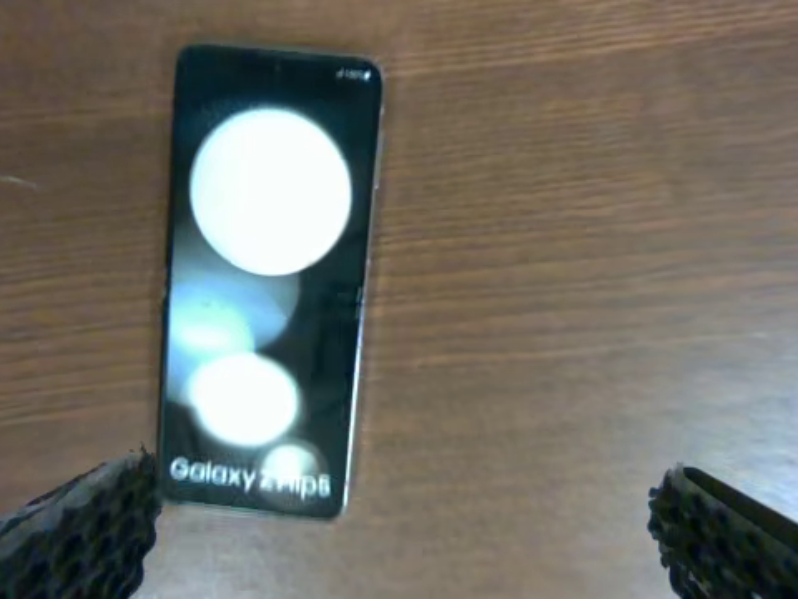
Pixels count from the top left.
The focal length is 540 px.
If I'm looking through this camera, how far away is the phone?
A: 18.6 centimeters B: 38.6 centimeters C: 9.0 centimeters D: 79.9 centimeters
A
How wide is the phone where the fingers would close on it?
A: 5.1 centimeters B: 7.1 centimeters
B
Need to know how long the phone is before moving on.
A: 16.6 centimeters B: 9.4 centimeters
A
